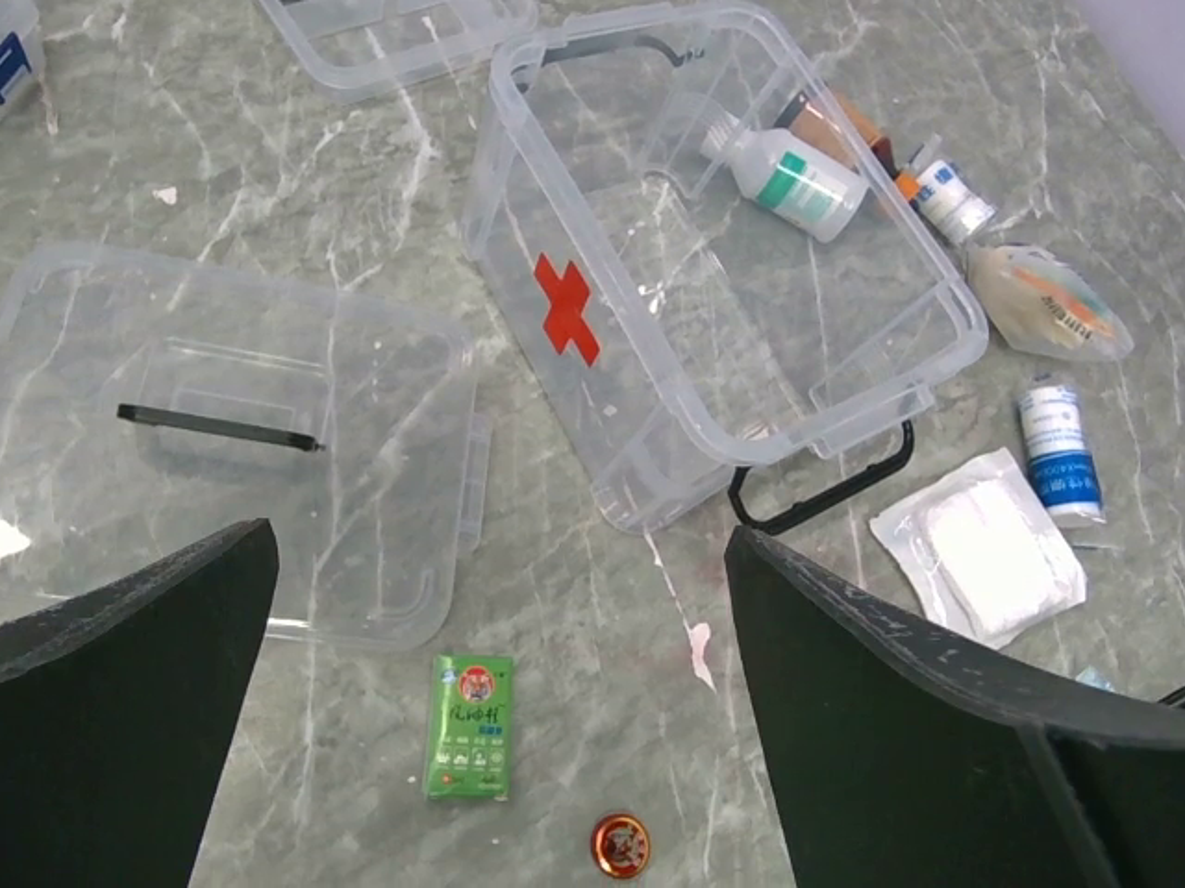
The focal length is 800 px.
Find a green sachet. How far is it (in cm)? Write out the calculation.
Position in the image: (469, 726)
Edges: (466, 797), (470, 655)
Size in pixels = √((470 - 466)² + (797 - 655)²) = 142 px
Actual size ≈ 5.8 cm
Distance = focal length · actual size / size in pixels = 800 · 5.8 / 142 = 32.7 cm
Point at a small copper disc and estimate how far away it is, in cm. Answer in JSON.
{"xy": [621, 844], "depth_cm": 34.9}
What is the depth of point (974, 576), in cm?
43.3
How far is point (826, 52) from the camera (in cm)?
59.4
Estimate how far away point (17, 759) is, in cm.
7.6
